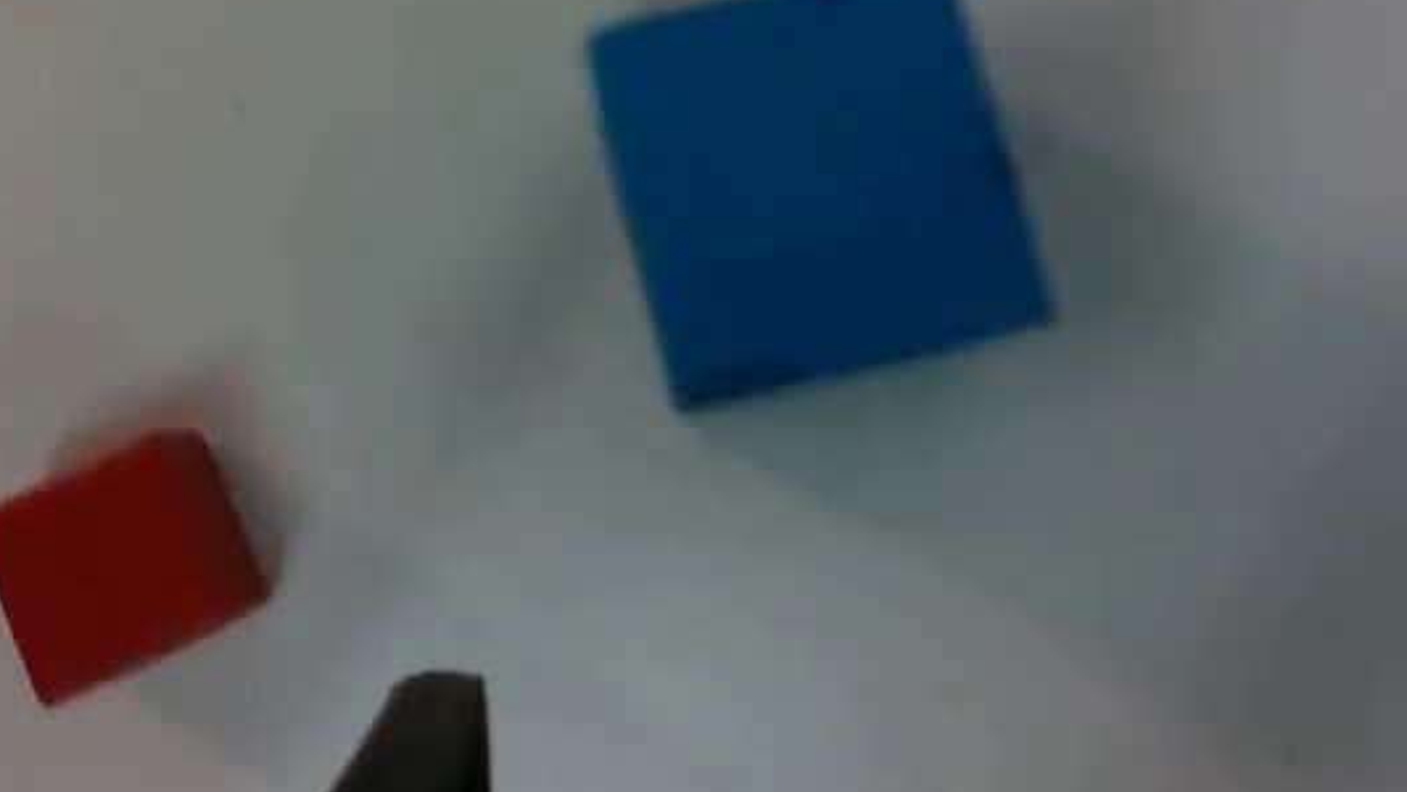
**width check, the small red cube at (120,563) vs 8 cm: is it wider
(yes/no)**
No

**i need the depth for the small blue cube at (811,162)
Use centimetres. Round it.**
21 cm

